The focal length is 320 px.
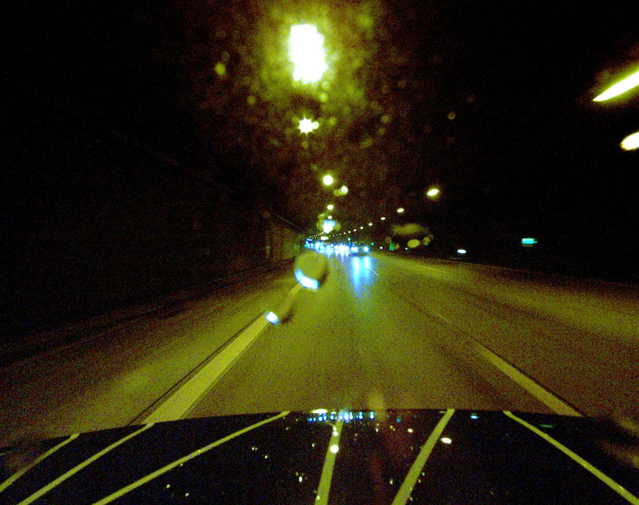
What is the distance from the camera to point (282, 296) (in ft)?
36.1

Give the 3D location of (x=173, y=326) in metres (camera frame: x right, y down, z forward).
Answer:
(-3.23, 1.64, 7.45)

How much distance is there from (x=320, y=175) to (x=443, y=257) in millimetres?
19180

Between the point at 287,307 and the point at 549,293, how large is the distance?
789 centimetres

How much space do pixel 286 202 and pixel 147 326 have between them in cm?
2203

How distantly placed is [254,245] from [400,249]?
1396 inches

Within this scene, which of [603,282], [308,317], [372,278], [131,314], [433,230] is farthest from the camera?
[433,230]

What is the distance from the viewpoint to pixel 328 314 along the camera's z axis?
779 centimetres

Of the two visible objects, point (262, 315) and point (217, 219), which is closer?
point (262, 315)

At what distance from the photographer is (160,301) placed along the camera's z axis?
9695 mm

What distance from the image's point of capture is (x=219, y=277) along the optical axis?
14376 millimetres

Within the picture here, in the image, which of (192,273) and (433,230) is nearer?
(192,273)

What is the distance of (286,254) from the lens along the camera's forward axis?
33.4 meters

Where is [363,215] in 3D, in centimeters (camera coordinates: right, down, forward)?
(521, -433, 3677)

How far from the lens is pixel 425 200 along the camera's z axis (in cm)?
2681

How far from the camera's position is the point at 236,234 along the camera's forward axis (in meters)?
16.7

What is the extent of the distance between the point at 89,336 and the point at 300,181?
16303 mm

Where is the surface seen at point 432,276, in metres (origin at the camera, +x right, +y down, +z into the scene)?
(5.69, 1.18, 15.62)

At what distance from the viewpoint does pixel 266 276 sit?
18723 millimetres

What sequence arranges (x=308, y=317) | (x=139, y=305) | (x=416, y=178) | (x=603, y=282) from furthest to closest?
(x=416, y=178) → (x=603, y=282) → (x=139, y=305) → (x=308, y=317)

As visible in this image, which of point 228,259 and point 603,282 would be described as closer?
point 603,282

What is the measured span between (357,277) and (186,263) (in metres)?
8.02

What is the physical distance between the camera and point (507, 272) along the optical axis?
51.8 feet
